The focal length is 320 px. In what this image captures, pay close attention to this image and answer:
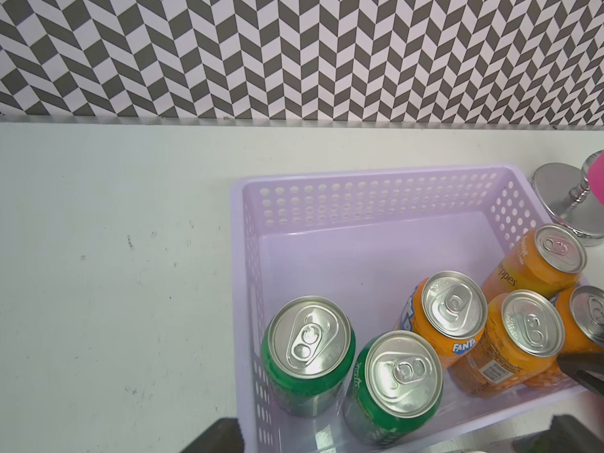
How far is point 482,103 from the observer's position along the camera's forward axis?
1.736 ft

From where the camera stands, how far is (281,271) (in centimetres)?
37.3

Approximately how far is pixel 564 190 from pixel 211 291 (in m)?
0.517

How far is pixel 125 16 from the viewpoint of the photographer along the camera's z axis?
0.433 metres

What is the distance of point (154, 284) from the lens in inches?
14.58

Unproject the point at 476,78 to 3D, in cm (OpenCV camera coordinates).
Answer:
(29.3, -23.4, 49.5)

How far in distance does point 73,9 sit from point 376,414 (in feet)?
1.633

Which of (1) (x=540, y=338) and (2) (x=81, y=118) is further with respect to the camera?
(2) (x=81, y=118)

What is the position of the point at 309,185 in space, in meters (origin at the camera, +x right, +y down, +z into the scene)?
(0.012, -0.040, 0.352)

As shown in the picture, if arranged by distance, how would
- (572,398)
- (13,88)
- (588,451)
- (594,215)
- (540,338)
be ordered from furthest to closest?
(13,88)
(594,215)
(572,398)
(540,338)
(588,451)

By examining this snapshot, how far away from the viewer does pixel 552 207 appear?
41.2 centimetres

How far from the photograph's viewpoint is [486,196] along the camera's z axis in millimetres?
401

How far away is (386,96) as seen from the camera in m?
0.516

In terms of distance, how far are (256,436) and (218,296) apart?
0.541 feet

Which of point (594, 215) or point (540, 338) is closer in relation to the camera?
point (540, 338)

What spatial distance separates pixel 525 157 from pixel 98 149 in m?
0.641

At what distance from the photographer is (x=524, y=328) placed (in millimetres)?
220
